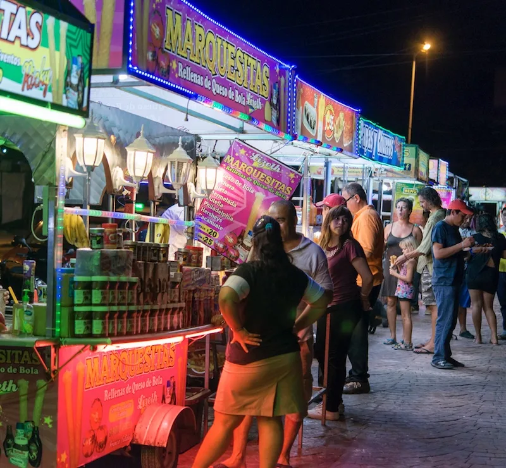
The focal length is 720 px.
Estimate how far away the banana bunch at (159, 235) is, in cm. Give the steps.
Endpoints: (146, 234), (169, 234)
True span ~ 24.3 cm
Span in the image = 169 - 146 = 23 px
Distance from the camera = focal length * true span / span in the image = 720 * 24.3 / 23 = 760.7 cm
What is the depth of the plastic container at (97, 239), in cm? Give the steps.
Endpoints: (96, 227), (96, 249)
True span ~ 14.8 cm
Span in the image = 249 - 227 = 22 px
Distance from the camera = focal length * true span / span in the image = 720 * 14.8 / 22 = 484.4 cm
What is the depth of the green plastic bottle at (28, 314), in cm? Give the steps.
Endpoints: (27, 289), (27, 334)
True span ~ 28.9 cm
Span in the image = 334 - 289 = 45 px
Distance from the camera = focal length * true span / span in the image = 720 * 28.9 / 45 = 462.4 cm
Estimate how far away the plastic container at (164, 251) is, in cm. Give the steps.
Endpoints: (163, 243), (163, 262)
True span ~ 13.6 cm
Span in the image = 262 - 243 = 19 px
Distance from the camera = focal length * true span / span in the image = 720 * 13.6 / 19 = 515.4 cm
